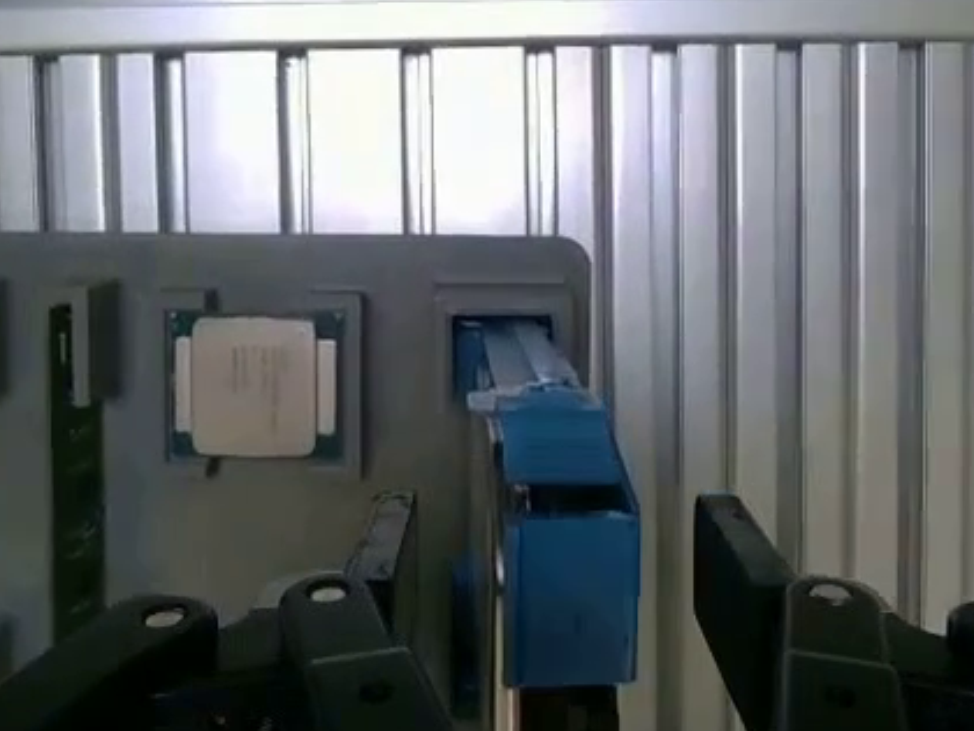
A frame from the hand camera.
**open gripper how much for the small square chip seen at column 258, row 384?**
about 5.0 cm

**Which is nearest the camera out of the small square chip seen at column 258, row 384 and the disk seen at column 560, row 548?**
the disk

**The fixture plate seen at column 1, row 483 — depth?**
about 28.6 cm

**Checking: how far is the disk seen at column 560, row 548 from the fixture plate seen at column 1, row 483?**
about 22.7 cm

